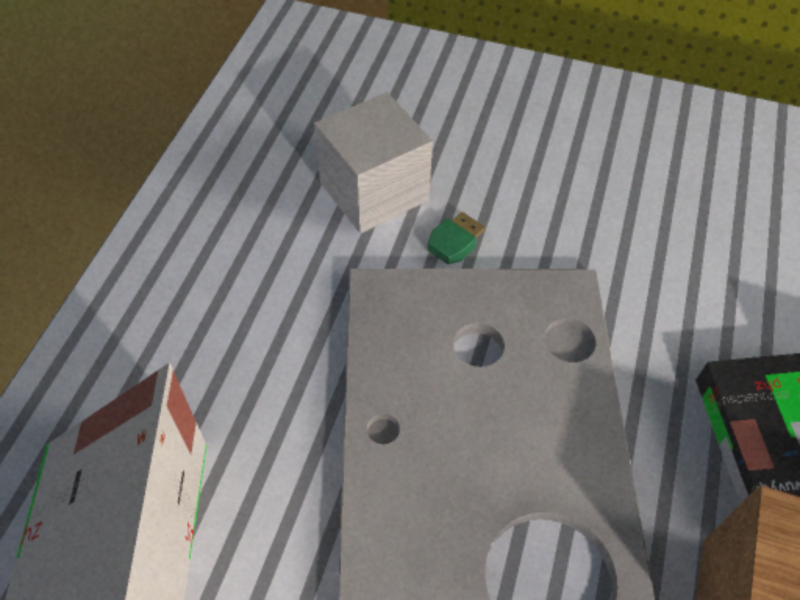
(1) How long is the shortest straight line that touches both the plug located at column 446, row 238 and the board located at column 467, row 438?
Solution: 0.7 cm
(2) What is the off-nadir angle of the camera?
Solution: 34 degrees
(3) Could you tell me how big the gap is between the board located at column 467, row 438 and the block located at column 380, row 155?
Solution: 2.6 cm
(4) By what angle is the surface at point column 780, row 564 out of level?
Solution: 0 degrees
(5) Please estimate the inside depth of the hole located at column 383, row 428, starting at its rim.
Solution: 0.5 cm
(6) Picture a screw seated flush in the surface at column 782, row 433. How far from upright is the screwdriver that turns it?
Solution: 0 degrees
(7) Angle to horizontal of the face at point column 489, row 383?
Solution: 0 degrees
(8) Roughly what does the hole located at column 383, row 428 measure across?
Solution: 1.3 cm
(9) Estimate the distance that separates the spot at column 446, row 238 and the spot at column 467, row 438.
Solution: 10.0 cm
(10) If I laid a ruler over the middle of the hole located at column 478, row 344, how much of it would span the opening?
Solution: 2.2 cm
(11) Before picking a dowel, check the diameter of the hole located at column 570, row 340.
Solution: 2.2 cm
